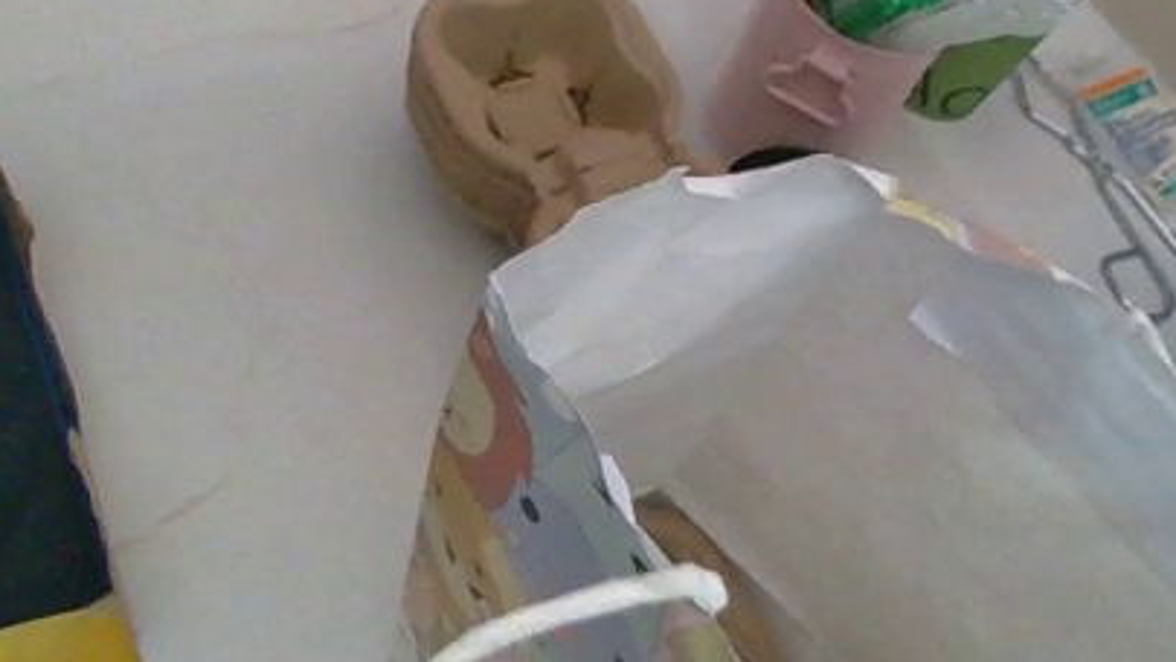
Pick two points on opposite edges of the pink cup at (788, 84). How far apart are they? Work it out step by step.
True size ≈ 7.8 cm
Edge pixels: (733, 53), (870, 130)
Size in the image = √((870 - 733)² + (130 - 53)²) = 157 px
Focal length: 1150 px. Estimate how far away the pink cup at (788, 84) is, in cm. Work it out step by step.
Distance = focal length · true size / size in the image = 1150 · 7.8 / 157 = 57.1 cm
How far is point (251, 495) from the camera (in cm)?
43.6
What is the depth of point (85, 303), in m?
0.457
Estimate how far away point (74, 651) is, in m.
0.085
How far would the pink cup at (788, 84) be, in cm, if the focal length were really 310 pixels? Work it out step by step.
Distance = focal length · true size / size in the image = 310 · 7.8 / 157 = 15.4 cm
